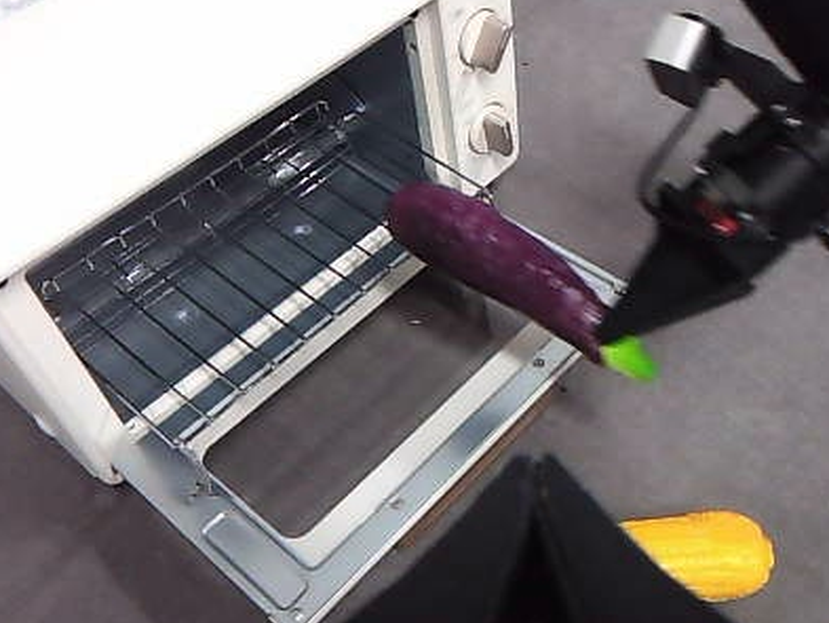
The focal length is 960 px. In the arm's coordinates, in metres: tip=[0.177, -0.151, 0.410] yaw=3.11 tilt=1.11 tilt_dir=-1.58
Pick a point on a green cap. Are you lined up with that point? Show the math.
Green cap: at (623, 355)
Where the gripper would land if lowered straight down: below the image
Offset right in the image ≈ 0.031 m
Offset up in the image ≈ 0.266 m
Image right, in the arm's axes = (cos(yaw), sin(yaw)) = (cos(3.11), sin(3.11)) = (-1.000, 0.032)
Image up, in the arm's axes = (-sin(yaw), cos(yaw)) = (-0.032, -1.000)
Move = offset right × image right + offset up × image up = 0.031 × (-1.000, 0.032) + 0.266 × (-0.032, -1.000) = (-0.040, -0.265) m
Goal = tip + move = (0.177, -0.151) + (-0.040, -0.265) = (0.137, -0.416) m
Distance to move = √((-0.040)² + (-0.265)²) = 0.268 m
Lined up (within 0.02 m)? 0.268 ≥ 0.02, so no
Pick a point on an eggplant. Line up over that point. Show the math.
Eggplant: at (448, 229)
Where the gripper would land if lowered straight down: below the image
Offset right in the image ≈ -0.063 m
Offset up in the image ≈ 0.330 m
Image right, in the arm's axes = (cos(yaw), sin(yaw)) = (cos(3.11), sin(3.11)) = (-1.000, 0.032)
Image up, in the arm's axes = (-sin(yaw), cos(yaw)) = (-0.032, -1.000)
Move = offset right × image right + offset up × image up = -0.063 × (-1.000, 0.032) + 0.330 × (-0.032, -1.000) = (0.052, -0.332) m
Goal = tip + move = (0.177, -0.151) + (0.052, -0.332) = (0.229, -0.483) m
Distance to move = √(0.052² + (-0.332)²) = 0.336 m
Lined up before moving (within 0.02 m)? 0.336 ≥ 0.02, so no
